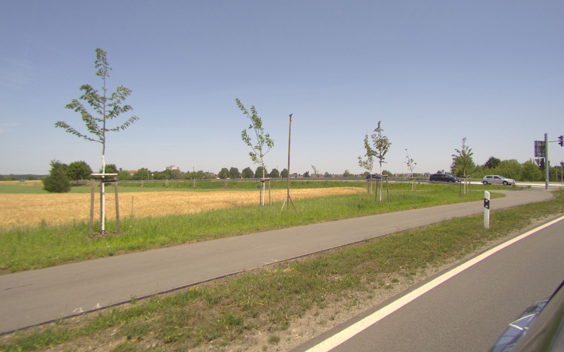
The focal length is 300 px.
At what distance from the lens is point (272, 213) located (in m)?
12.5

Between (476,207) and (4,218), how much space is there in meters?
22.3

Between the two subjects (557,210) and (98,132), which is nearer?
(98,132)

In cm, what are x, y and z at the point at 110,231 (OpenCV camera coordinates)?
(-475, 148, 832)

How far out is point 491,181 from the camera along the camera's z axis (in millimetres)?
47262

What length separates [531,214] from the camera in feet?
38.3

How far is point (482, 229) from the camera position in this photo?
8266mm

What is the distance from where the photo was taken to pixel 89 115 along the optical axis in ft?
28.7

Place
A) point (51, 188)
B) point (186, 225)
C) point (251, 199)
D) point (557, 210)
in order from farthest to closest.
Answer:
point (51, 188)
point (251, 199)
point (557, 210)
point (186, 225)

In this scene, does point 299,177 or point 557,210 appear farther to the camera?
point 299,177

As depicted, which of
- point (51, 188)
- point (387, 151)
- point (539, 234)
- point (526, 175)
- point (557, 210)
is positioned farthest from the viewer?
point (526, 175)

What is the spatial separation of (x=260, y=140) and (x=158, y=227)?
9979 millimetres

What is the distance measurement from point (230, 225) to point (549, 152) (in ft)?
130

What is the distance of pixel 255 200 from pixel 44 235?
14335 millimetres

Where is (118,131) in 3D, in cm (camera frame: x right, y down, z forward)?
(-494, -131, 909)

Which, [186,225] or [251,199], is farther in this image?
[251,199]

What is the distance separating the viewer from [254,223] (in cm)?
1103

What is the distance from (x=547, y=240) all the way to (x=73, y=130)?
12.3 metres

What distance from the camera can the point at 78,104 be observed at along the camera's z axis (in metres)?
8.27

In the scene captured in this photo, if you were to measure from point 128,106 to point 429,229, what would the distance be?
31.6 feet

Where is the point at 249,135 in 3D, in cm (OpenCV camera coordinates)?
(-202, -244, 1877)

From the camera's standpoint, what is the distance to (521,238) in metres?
7.27

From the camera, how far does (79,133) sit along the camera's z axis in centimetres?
855
